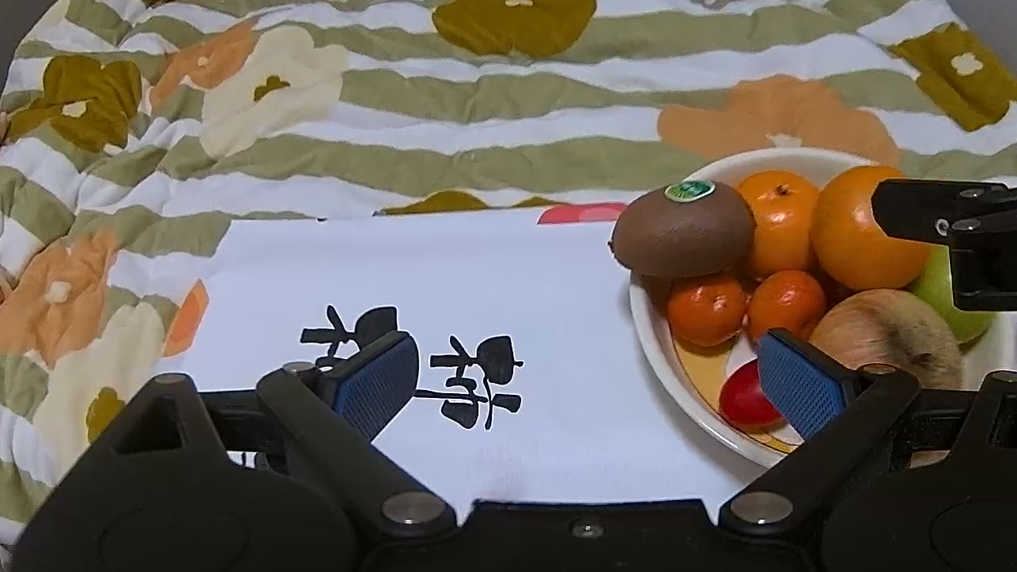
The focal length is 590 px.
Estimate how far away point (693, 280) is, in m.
0.268
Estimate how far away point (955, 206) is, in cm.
14.2
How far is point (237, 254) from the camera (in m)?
0.341
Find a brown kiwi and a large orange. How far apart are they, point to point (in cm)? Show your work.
Brown kiwi: at (695, 228), depth: about 25.2 cm
Large orange: at (853, 249), depth: about 23.9 cm
Difference in the image plane: about 7.0 cm
Depth difference = 25.2 - 23.9 = 1.3 cm
Straight-line distance = sqrt(difference in the image plane^2 + depth difference^2) = sqrt(7.0^2 + 1.3^2) = 7.1 cm
